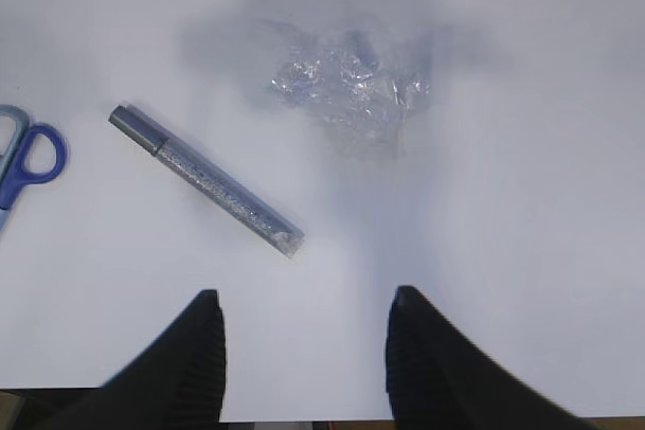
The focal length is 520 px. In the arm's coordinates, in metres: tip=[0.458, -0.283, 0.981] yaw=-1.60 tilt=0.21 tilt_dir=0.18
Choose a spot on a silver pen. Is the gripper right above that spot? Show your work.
Silver pen: at (173, 153)
Where the gripper would land: (311, 167)
Error right in the picture ≈ -0.078 m
Error up in the picture ≈ 0.010 m
Picture right, in the arm's axes = (cos(yaw), sin(yaw)) = (cos(-1.60), sin(-1.60)) = (-0.029, -1.000)
Picture up, in the arm's axes = (-sin(yaw), cos(yaw)) = (1.000, -0.029)
Move = error right · picture right + error up · picture up = -0.078 · (-0.029, -1.000) + 0.010 · (1.000, -0.029) = (0.012, 0.078) m
Goal = tip + move = (0.458, -0.283) + (0.012, 0.078) = (0.470, -0.205) m
Distance to move = √(0.012² + 0.078²) = 0.079 m
Lined up (within 0.02 m)? 0.079 ≥ 0.02, so no
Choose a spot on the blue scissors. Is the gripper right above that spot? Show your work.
Blue scissors: at (5, 172)
Where the gripper would land: (311, 167)
Error right in the picture ≈ -0.177 m
Error up in the picture ≈ -0.002 m
Picture right, in the arm's axes = (cos(yaw), sin(yaw)) = (cos(-1.60), sin(-1.60)) = (-0.029, -1.000)
Picture up, in the arm's axes = (-sin(yaw), cos(yaw)) = (1.000, -0.029)
Move = error right · picture right + error up · picture up = -0.177 · (-0.029, -1.000) + (-0.002) · (1.000, -0.029) = (0.003, 0.177) m
Goal = tip + move = (0.458, -0.283) + (0.003, 0.177) = (0.461, -0.106) m
Distance to move = √(0.003² + 0.177²) = 0.177 m
Lined up (within 0.02 m)? 0.177 ≥ 0.02, so no
